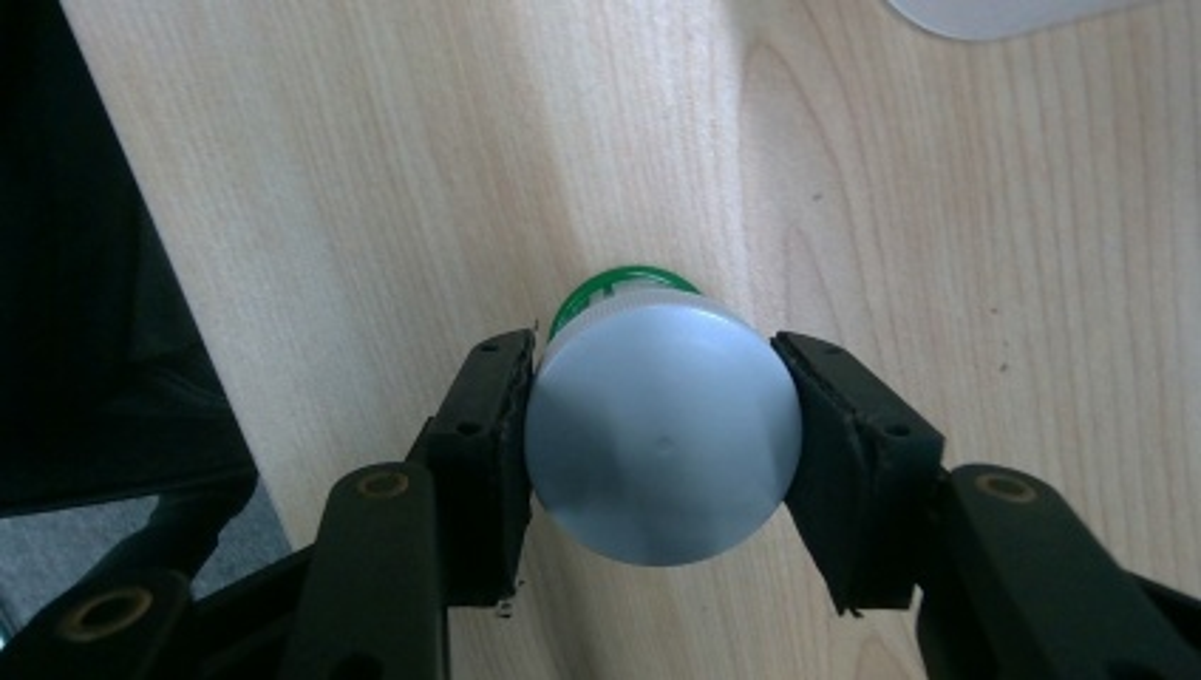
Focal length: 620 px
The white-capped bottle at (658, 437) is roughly 3.7 centimeters across.
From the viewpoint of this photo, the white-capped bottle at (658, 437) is 7.9 centimeters away.
